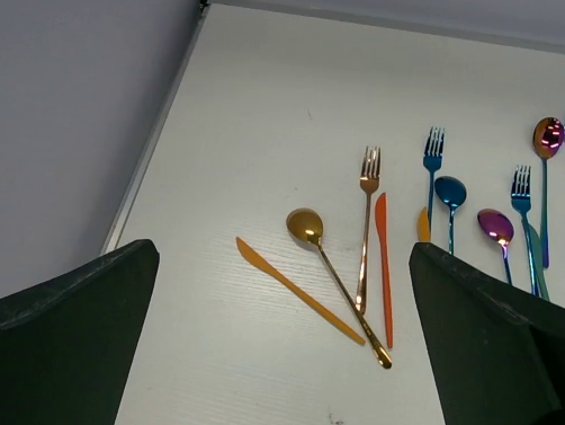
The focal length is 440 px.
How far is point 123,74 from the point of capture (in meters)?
0.539

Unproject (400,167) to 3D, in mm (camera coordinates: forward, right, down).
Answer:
(560, 152, -58)

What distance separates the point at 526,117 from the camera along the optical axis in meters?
0.586

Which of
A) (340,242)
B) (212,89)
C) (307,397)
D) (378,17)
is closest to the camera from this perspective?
(307,397)

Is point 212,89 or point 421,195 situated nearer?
point 421,195

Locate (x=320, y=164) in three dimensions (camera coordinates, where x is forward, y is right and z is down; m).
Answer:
(0.565, 0.049, -0.062)

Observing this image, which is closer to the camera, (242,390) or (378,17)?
(242,390)

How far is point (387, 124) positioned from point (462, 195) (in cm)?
13.8

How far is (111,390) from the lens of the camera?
0.119 m

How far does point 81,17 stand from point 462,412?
48.2 cm

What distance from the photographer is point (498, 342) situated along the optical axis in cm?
8.4

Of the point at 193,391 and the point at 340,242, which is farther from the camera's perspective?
the point at 340,242

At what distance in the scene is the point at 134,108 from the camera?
0.582 m

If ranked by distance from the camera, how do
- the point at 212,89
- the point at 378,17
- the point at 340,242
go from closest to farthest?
1. the point at 340,242
2. the point at 212,89
3. the point at 378,17

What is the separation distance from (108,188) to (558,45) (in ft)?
2.245

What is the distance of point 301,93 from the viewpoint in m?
0.615

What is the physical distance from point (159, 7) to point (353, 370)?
1.722 ft

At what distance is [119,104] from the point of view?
1.791ft

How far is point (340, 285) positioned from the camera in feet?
1.614

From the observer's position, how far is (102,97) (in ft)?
1.664

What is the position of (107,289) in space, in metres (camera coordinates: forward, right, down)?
(0.115, -0.045, 0.020)

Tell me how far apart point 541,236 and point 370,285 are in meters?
0.219

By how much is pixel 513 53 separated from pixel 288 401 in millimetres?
579
